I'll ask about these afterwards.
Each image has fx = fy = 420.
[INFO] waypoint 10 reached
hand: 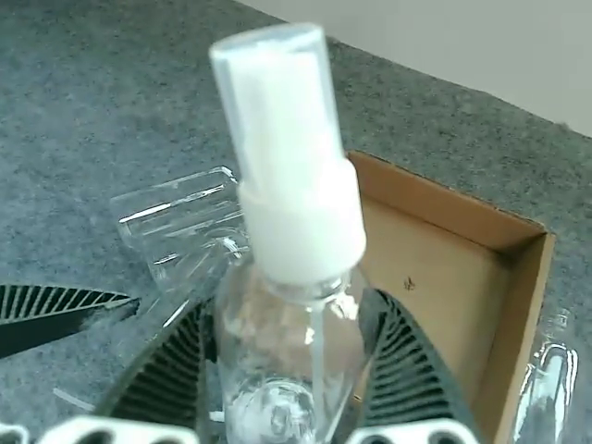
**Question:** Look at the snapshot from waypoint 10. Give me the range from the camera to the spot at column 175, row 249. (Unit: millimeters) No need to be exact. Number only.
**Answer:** 303

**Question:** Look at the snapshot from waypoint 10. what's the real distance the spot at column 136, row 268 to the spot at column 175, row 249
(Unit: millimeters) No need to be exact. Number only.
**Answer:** 29

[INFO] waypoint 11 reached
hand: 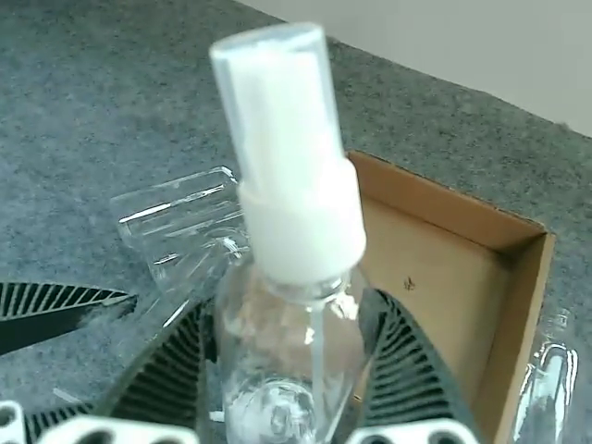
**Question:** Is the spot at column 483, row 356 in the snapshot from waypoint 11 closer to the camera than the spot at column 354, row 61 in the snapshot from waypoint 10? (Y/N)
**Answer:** Y

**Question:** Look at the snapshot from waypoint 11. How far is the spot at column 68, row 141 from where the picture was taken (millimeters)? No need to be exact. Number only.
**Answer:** 355

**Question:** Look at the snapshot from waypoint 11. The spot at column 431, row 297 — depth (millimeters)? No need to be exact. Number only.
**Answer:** 288

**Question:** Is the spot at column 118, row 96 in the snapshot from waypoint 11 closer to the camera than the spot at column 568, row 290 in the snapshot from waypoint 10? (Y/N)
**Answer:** N

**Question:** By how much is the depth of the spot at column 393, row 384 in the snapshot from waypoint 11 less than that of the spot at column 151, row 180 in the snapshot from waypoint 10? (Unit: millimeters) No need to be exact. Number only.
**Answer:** 247

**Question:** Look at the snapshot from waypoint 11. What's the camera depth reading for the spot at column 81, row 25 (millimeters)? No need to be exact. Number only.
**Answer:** 442

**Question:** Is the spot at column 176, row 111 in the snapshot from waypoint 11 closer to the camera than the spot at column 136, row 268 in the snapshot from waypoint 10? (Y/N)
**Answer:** N

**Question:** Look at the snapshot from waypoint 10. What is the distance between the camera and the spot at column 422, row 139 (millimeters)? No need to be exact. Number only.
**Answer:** 372

